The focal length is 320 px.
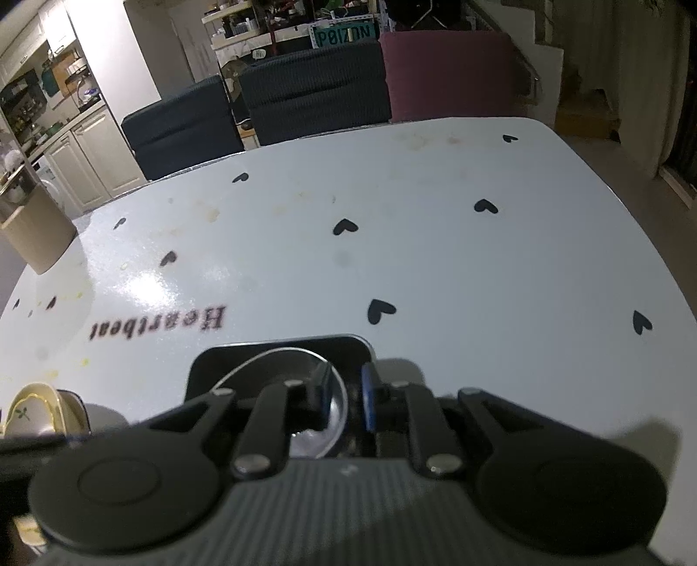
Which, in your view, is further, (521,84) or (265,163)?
(521,84)

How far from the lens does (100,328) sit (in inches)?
13.17

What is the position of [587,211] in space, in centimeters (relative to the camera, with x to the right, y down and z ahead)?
(29.0, -10.4, 30.9)

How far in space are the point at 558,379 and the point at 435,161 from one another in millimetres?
316

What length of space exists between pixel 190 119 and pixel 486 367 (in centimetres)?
95.6

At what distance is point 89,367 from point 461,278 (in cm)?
43.6

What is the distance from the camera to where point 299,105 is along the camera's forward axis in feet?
2.478

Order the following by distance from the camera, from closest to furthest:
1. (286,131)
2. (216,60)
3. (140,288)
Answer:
1. (140,288)
2. (286,131)
3. (216,60)

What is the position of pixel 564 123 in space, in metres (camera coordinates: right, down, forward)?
(1.510, -1.213, 1.671)

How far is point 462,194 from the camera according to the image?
0.354m

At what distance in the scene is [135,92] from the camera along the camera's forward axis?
144.8cm

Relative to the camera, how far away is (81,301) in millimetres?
378

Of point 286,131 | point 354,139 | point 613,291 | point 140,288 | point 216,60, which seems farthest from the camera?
point 216,60

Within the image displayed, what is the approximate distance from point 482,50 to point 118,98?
225.0 cm

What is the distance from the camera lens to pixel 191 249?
0.383m

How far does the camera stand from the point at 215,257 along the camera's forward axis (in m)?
0.364

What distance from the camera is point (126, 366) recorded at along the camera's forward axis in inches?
11.47

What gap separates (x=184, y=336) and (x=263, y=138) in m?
0.720

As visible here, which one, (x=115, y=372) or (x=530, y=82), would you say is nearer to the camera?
(x=115, y=372)

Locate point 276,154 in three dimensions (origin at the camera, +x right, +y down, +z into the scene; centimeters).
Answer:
(-12.0, -23.2, 48.7)

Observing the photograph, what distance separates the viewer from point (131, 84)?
1.392m

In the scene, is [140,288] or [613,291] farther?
[140,288]

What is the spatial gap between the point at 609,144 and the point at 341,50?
7.310 feet
